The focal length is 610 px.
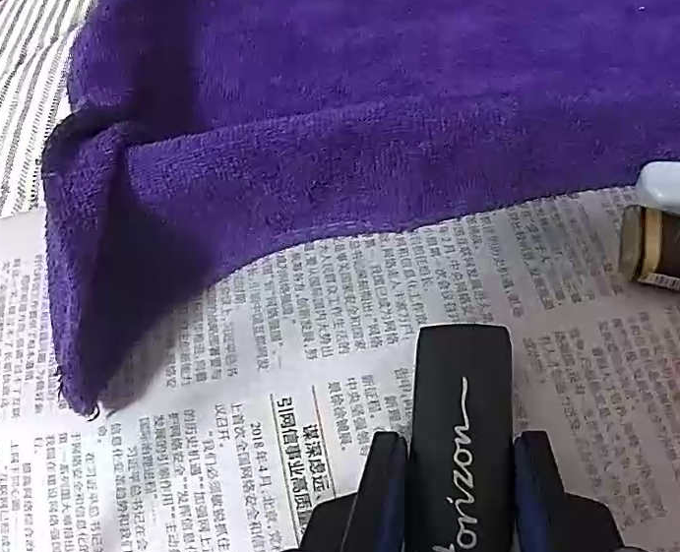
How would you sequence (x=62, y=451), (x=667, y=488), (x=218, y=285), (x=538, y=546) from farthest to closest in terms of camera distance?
(x=218, y=285)
(x=62, y=451)
(x=667, y=488)
(x=538, y=546)

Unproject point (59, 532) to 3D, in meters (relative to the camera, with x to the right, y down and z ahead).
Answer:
(-0.071, 0.060, 0.126)

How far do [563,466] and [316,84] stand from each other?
0.139 metres

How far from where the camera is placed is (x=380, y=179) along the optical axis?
145 mm

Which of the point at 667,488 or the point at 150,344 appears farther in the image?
the point at 150,344

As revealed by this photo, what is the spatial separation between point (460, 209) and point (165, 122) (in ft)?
0.296

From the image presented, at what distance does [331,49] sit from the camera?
0.662 ft

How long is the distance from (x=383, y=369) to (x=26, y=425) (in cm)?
9.6

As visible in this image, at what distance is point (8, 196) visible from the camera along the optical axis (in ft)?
0.631

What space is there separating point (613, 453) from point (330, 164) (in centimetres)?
9.4

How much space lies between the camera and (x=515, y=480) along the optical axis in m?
0.108

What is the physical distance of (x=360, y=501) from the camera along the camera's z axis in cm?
9.3

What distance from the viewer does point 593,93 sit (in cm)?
13.4

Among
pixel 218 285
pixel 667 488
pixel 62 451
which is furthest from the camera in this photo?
pixel 218 285

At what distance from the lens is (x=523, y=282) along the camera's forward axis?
0.489 ft

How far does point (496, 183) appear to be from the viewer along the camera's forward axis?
0.151m

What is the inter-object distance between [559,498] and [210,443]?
82 mm

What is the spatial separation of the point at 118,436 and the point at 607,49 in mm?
199

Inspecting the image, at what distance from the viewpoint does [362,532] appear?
8.5 cm

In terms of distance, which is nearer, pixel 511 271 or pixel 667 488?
pixel 667 488

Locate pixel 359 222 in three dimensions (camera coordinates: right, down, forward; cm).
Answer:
(0.5, -1.4, 15.7)

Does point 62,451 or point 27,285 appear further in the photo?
point 27,285

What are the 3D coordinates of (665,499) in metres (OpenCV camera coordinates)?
(0.071, 0.050, 0.114)
